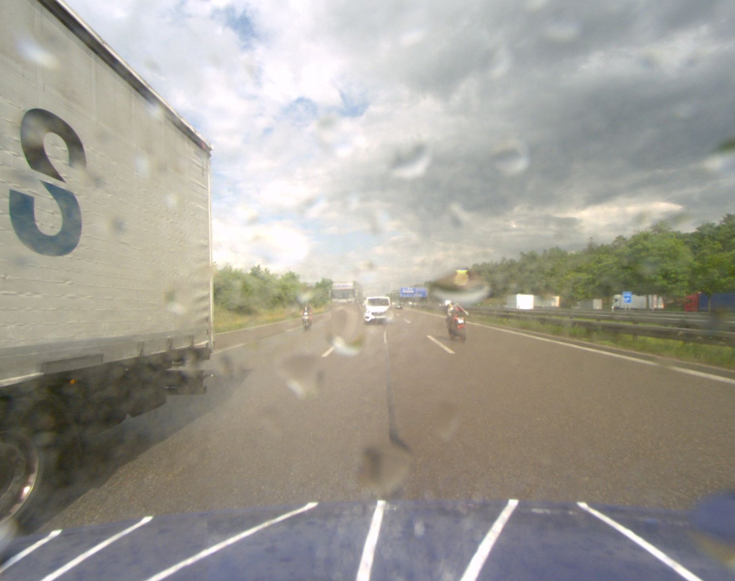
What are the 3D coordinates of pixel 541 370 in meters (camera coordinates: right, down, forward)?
(3.88, 1.81, 8.54)

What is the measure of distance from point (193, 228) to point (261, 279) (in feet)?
186

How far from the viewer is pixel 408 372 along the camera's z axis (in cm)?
894

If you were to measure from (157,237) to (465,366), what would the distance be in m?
7.16

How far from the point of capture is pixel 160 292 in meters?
4.34

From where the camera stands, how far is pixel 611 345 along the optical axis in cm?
1193

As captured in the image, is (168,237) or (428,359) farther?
(428,359)

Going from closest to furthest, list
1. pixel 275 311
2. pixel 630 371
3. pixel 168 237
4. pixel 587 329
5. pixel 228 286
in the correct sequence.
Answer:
pixel 168 237 < pixel 630 371 < pixel 587 329 < pixel 228 286 < pixel 275 311

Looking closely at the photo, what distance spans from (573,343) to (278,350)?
10.5 metres

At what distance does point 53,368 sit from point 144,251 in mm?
1533

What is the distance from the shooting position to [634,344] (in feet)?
36.2

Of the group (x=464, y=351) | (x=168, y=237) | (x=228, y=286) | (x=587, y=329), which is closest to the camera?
(x=168, y=237)

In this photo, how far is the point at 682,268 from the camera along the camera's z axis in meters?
46.9

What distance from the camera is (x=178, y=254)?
4.75 metres

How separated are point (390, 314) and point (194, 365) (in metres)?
22.8

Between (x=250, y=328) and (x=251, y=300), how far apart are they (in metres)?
21.1

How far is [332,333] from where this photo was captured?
68.1 ft

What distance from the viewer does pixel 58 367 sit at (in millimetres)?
2935

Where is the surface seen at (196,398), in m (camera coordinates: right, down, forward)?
(-2.32, 1.48, 5.33)

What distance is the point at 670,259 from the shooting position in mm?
48078

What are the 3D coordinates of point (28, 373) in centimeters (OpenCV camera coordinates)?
(-228, 57, 269)

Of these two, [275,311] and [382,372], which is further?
[275,311]
